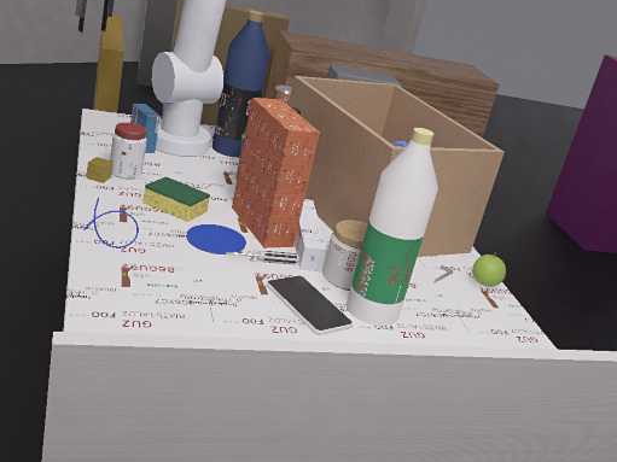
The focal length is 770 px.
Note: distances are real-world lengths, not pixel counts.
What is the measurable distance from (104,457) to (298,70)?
2.170 m

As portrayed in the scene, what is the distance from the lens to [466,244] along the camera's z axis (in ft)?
4.967

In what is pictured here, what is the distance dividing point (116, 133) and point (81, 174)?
4.01 inches

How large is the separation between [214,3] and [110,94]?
102.9cm

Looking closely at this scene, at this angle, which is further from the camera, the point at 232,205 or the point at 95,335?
the point at 232,205

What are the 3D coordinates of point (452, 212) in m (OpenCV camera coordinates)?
(0.272, -0.034, 1.451)

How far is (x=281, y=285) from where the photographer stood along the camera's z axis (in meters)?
1.248

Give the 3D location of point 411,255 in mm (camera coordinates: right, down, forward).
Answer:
(156, 37, 1168)

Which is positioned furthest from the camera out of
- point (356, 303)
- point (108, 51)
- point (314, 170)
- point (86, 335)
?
point (108, 51)

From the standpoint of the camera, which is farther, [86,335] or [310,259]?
[310,259]

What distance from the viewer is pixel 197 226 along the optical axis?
138.1cm

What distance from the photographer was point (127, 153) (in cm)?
147.3

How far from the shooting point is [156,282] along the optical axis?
1194 millimetres

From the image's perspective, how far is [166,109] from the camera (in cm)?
165.9

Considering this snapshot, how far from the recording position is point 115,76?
8.015 ft

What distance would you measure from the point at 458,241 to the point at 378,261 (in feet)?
1.248

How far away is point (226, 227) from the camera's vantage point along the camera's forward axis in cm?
140.0

